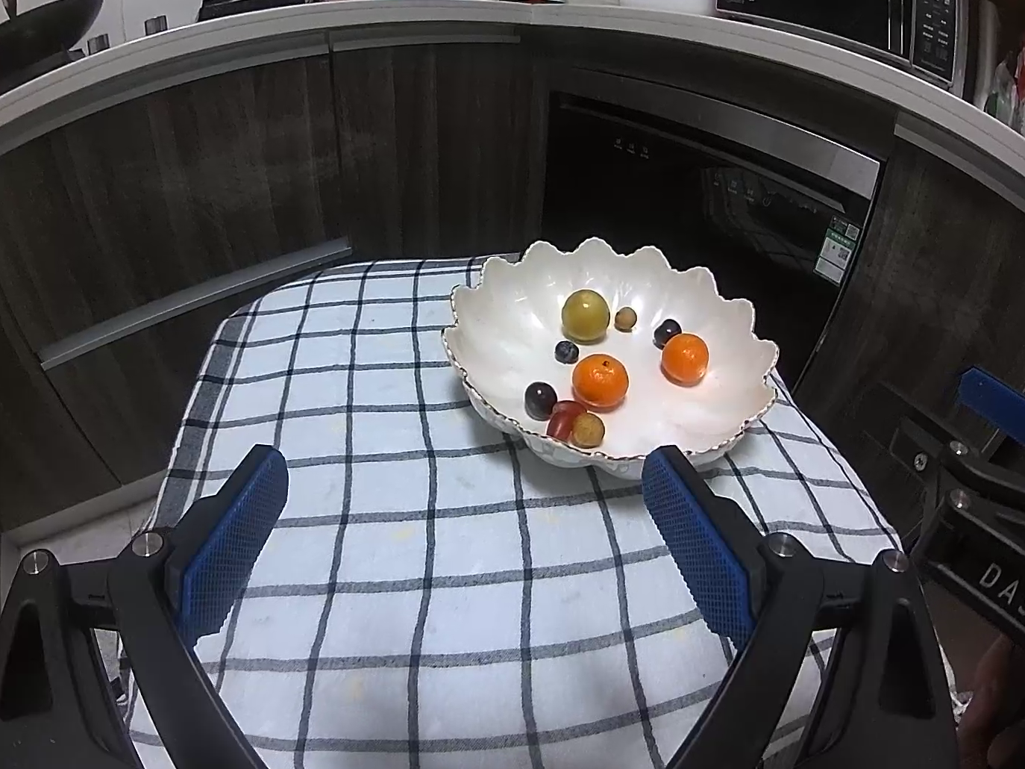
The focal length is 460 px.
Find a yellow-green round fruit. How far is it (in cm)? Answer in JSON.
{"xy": [583, 314], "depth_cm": 42.4}
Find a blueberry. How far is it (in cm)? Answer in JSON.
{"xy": [671, 328], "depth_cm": 41.9}
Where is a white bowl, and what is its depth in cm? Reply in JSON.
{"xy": [505, 331], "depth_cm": 44.1}
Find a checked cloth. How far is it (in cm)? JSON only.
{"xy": [451, 608], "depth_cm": 24.3}
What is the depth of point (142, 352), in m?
0.62
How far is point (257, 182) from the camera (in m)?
0.62
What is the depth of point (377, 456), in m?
0.34
